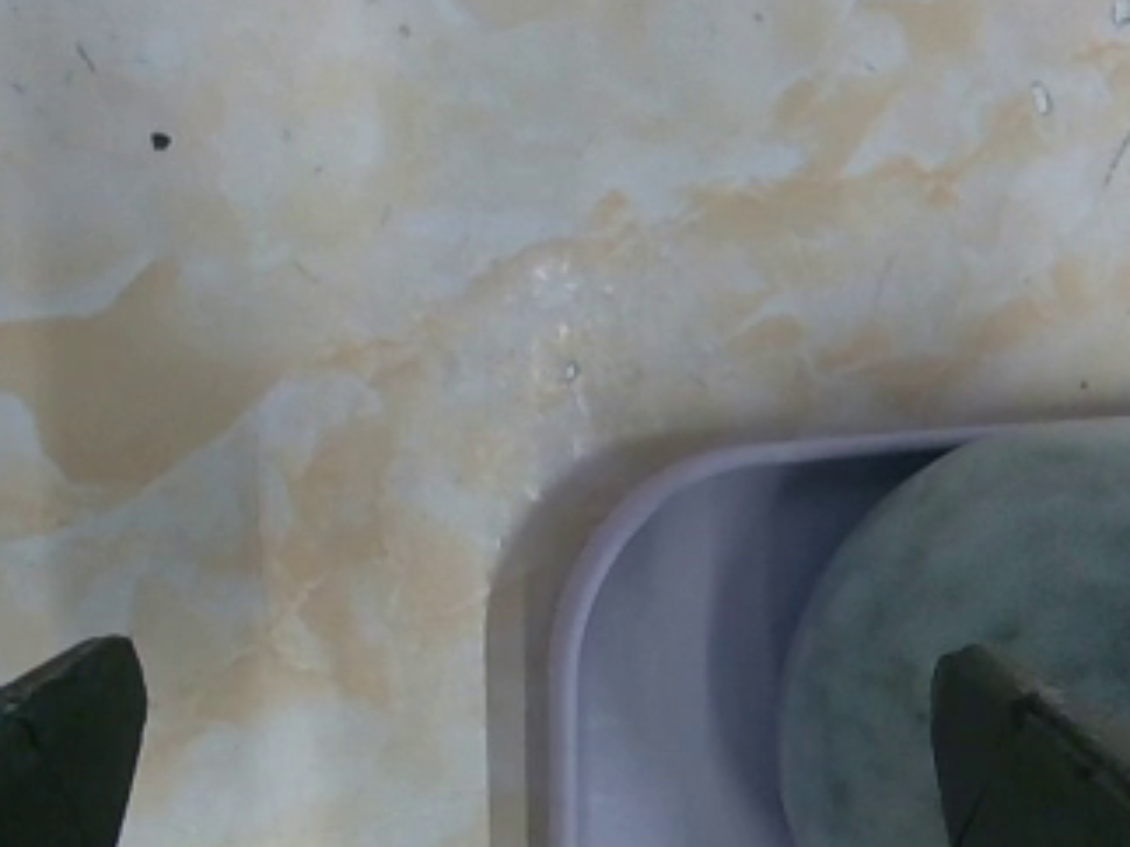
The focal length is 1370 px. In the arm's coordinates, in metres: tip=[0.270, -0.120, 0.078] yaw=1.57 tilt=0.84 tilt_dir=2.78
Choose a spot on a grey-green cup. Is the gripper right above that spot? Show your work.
Grey-green cup: at (1072, 645)
Going straight down, the gripper lands at: (386, 588)
Offset right in the picture ≈ 0.069 m
Offset up in the picture ≈ -0.001 m
Picture right, in the arm's axes = (cos(yaw), sin(yaw)) = (cos(1.57), sin(1.57)) = (0.001, 1.000)
Picture up, in the arm's axes = (-sin(yaw), cos(yaw)) = (-1.000, 0.001)
Move = offset right × picture right + offset up × picture up = 0.069 × (0.001, 1.000) + (-0.001) × (-1.000, 0.001) = (0.001, 0.069) m
Target = tip + move = (0.270, -0.120) + (0.001, 0.069) = (0.271, -0.051) m
Length of the move = √(0.001² + 0.069²) = 0.069 m
Lined up (within 0.02 m)? 0.069 ≥ 0.02, so no
